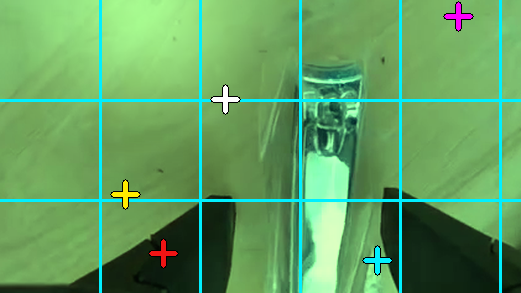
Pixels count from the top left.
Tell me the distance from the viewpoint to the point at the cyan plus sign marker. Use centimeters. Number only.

10.7

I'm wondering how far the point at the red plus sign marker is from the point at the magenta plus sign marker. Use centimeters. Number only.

7.1

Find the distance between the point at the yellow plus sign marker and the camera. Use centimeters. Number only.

9.4

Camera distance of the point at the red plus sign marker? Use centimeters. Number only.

6.9

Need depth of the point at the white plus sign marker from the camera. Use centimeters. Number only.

8.4

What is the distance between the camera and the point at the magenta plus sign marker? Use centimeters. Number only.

7.8

